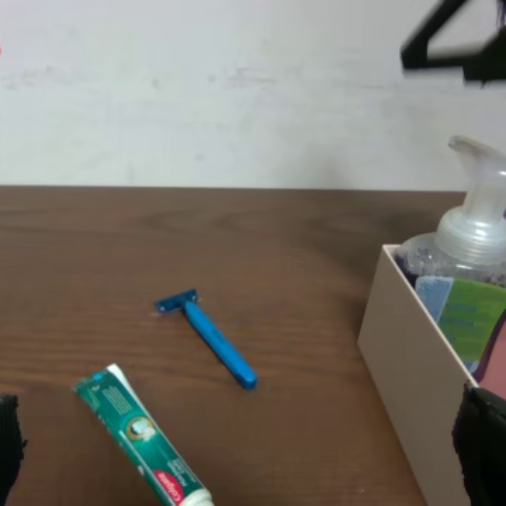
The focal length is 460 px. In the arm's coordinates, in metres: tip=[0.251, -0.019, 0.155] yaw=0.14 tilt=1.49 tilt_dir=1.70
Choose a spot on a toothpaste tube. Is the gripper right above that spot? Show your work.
Toothpaste tube: pixel (106, 392)
Spot straight below the gripper: below the picture
Gap right in the picture ≈ -0.067 m
Gap up in the picture ≈ 0.145 m
Picture right, in the arm's axes = (cos(yaw), sin(yaw)) = (cos(0.14), sin(0.14)) = (0.990, 0.140)
Picture up, in the arm's axes = (-sin(yaw), cos(yaw)) = (-0.140, 0.990)
Move = gap right × picture right + gap up × picture up = -0.067 × (0.990, 0.140) + 0.145 × (-0.140, 0.990) = (-0.087, 0.134) m
Target = tip + move = (0.251, -0.019) + (-0.087, 0.134) = (0.164, 0.115) m
Distance to move = √((-0.087)² + 0.134²) = 0.160 m
Lined up (within 0.02 m)? 0.160 ≥ 0.02, so no
